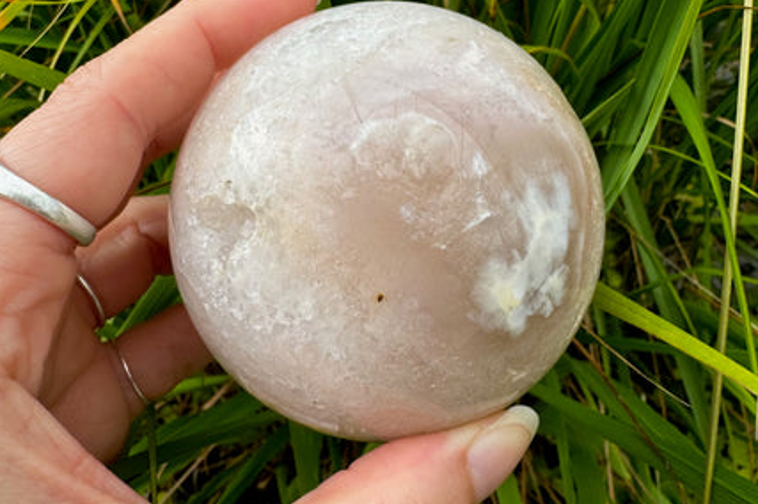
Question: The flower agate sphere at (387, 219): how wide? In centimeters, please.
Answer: Approximately 7.0 cm

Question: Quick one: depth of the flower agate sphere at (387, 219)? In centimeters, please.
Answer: Approximately 17.3 cm

